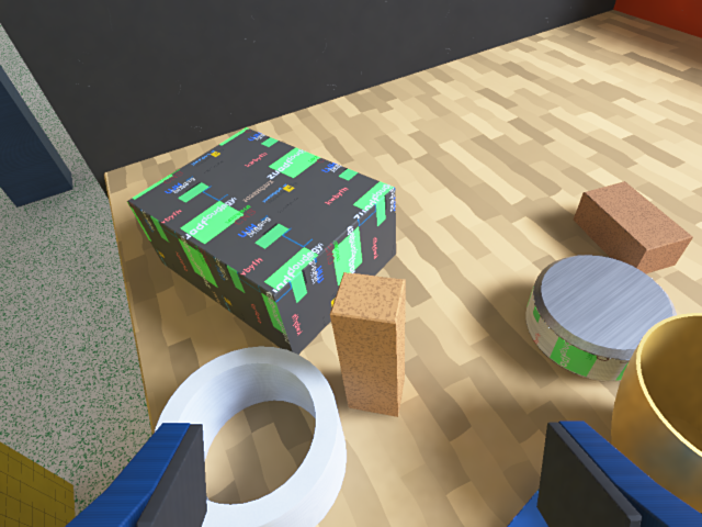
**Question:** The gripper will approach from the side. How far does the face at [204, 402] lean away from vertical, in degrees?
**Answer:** 0°

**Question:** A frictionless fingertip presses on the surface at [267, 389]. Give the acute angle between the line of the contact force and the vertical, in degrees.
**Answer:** 90°

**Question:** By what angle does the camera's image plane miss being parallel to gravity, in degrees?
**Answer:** 47°

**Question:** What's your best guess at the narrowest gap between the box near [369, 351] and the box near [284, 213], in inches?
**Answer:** 1.7 inches

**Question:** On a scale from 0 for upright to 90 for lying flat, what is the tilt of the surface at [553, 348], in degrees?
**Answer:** 0°

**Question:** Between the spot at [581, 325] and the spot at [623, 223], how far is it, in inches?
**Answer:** 4.4 inches

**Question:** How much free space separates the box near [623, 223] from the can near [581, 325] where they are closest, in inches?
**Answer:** 0.8 inches

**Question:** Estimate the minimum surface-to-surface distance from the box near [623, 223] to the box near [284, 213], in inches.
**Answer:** 6.2 inches

